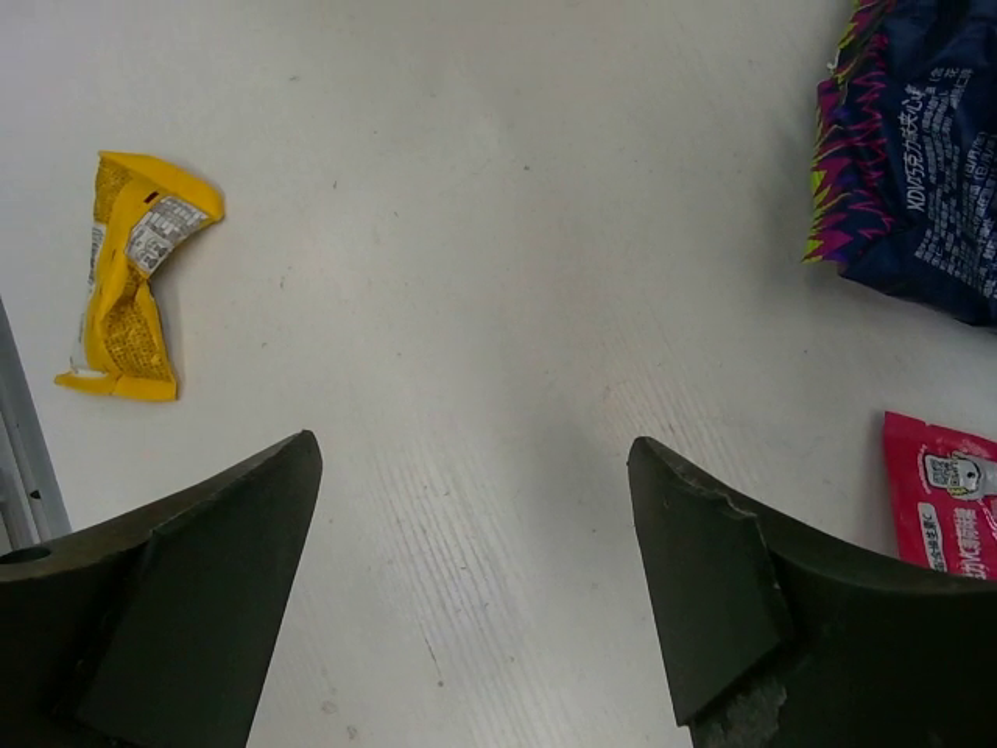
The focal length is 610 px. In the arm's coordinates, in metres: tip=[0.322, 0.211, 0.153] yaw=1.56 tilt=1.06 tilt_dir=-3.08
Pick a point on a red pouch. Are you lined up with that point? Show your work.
Red pouch: at (943, 468)
Going straight down, the gripper lands at: (525, 466)
Offset right in the picture ≈ 0.174 m
Offset up in the picture ≈ -0.002 m
Picture right, in the arm's axes = (cos(yaw), sin(yaw)) = (cos(1.56), sin(1.56)) = (0.011, 1.000)
Picture up, in the arm's axes = (-sin(yaw), cos(yaw)) = (-1.000, 0.011)
Move = offset right * picture right + offset up * picture up = 0.174 * (0.011, 1.000) + (-0.002) * (-1.000, 0.011) = (0.004, 0.174) m
Goal = tip + move = (0.322, 0.211) + (0.004, 0.174) = (0.326, 0.385) m
Length of the move = sqrt(0.004^2 + 0.174^2) = 0.174 m
Lined up (within 0.02 m)? 0.174 >= 0.02, so no
